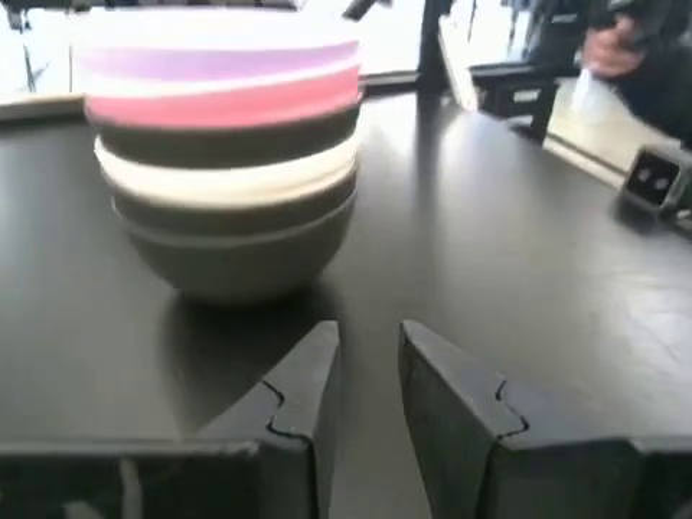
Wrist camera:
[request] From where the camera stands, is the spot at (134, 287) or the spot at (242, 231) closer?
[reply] spot at (242, 231)
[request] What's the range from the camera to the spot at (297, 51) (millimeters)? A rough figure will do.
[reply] 200
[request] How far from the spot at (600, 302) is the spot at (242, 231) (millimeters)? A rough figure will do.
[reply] 236
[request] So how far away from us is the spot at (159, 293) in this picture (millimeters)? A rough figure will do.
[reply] 314
